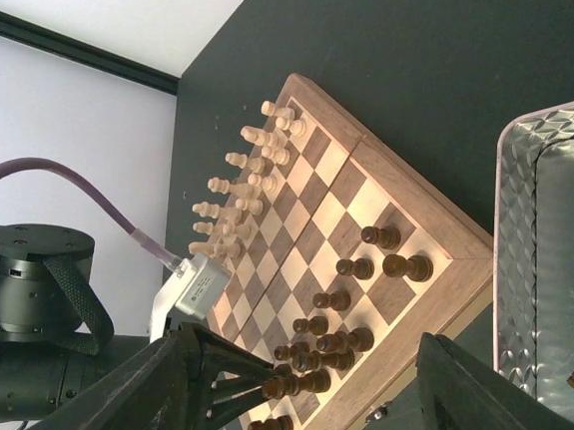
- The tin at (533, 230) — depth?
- 21.2 cm
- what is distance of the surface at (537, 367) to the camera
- 20.0 cm
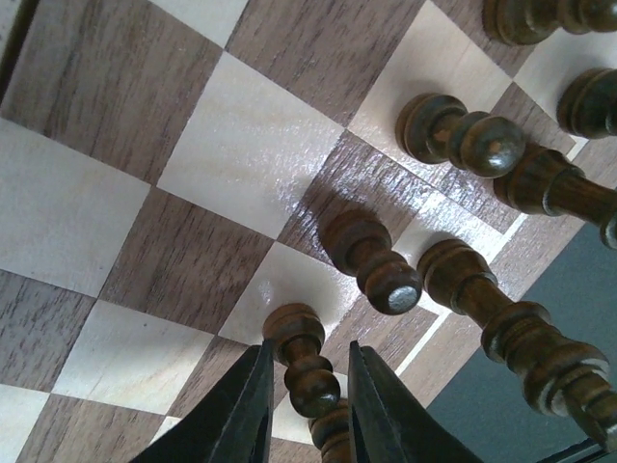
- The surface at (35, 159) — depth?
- 7.1 cm
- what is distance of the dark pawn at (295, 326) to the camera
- 9.5 cm
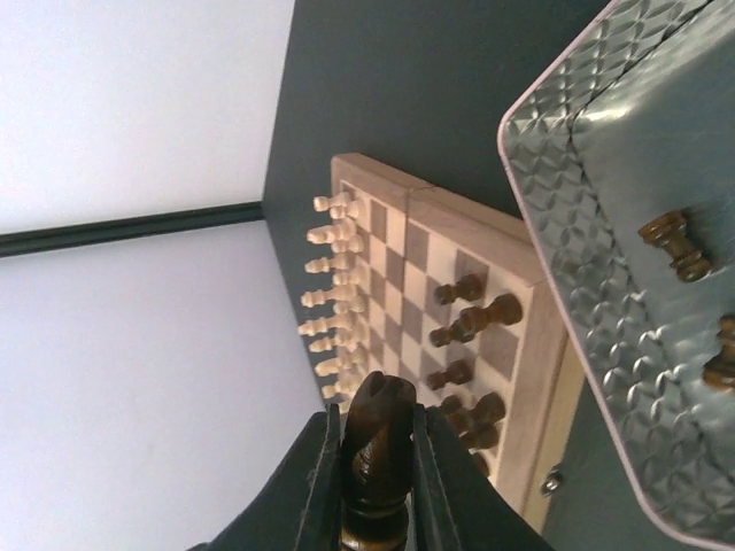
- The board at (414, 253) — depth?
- 32.5 cm
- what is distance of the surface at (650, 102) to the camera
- 17.8 cm
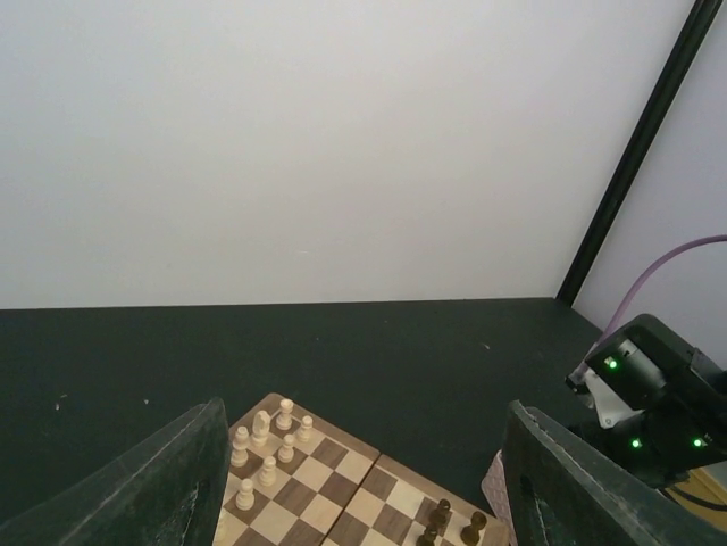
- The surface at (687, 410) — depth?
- 35.5 cm
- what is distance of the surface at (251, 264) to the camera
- 70.7 cm
